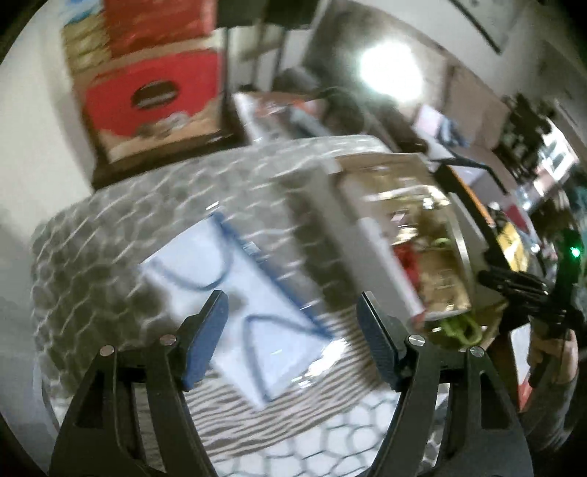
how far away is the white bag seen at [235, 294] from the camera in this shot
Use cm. 19.2 cm
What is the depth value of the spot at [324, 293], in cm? 20.9 cm
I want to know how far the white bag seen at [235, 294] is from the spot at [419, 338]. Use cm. 15.7 cm
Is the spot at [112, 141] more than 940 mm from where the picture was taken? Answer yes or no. No
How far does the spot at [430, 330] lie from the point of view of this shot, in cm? 19.7 cm
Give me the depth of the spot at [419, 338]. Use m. 0.071 m
